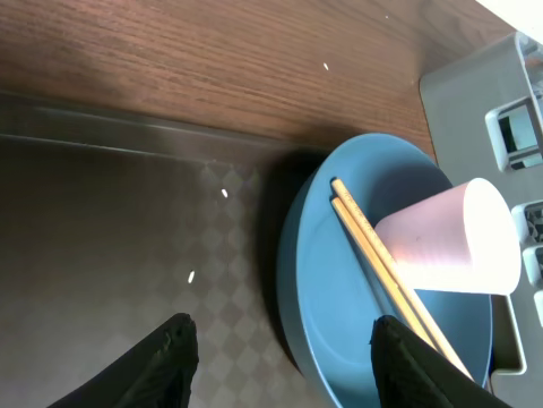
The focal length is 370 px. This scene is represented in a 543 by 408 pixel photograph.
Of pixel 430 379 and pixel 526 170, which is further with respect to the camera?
pixel 526 170

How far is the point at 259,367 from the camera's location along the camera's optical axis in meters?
0.215

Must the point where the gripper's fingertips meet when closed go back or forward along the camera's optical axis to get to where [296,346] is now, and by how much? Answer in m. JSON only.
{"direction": "forward", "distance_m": 0.100}

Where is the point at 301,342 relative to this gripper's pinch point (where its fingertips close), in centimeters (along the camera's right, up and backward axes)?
(1.3, -3.8, -9.4)

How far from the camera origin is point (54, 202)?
17.6 cm

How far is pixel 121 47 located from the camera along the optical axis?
21.5 cm

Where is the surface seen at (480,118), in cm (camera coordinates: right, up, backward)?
(20.7, 8.5, -35.5)

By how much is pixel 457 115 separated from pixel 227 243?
0.950 ft

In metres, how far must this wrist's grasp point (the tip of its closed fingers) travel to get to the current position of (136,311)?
0.115

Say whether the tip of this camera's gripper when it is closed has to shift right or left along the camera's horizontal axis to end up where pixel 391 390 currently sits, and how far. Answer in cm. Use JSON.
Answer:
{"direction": "right", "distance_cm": 2.5}

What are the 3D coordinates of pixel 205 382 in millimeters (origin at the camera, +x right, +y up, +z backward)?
(-35, -95, -195)

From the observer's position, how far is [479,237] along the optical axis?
0.222 meters

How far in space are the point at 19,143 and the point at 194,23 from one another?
13.7 centimetres

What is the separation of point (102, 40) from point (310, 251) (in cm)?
18.0

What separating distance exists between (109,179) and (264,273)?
4.14 inches

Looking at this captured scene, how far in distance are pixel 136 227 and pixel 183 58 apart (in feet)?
0.378

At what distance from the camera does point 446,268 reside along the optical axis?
23.0 cm

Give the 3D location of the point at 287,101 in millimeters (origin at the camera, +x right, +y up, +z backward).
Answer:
(13, 79, -283)

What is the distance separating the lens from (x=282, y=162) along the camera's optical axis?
257 mm

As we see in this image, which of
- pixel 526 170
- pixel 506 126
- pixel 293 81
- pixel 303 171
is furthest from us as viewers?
pixel 506 126

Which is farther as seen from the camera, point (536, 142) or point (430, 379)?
point (536, 142)

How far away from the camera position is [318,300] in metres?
0.248

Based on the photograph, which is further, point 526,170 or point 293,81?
point 526,170

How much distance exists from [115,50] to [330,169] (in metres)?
0.149

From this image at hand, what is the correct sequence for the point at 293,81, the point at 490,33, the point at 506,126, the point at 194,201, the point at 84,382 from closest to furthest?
1. the point at 84,382
2. the point at 194,201
3. the point at 293,81
4. the point at 506,126
5. the point at 490,33

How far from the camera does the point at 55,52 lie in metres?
0.194

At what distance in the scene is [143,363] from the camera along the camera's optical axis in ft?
0.225
